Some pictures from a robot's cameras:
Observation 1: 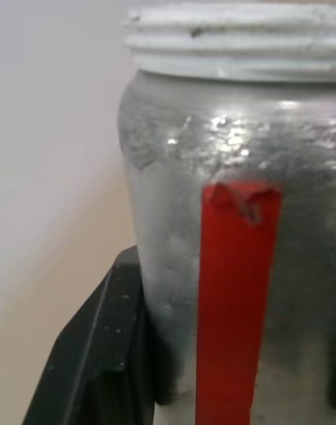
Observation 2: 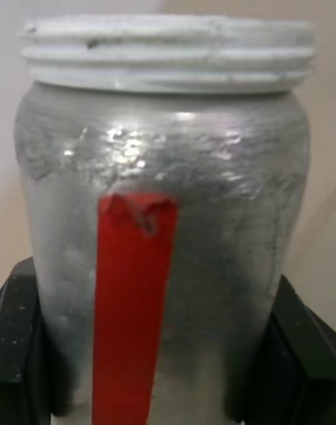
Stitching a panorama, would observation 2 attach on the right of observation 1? Yes.
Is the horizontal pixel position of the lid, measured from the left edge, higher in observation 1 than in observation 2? Yes.
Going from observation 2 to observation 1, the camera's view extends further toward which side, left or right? Left.
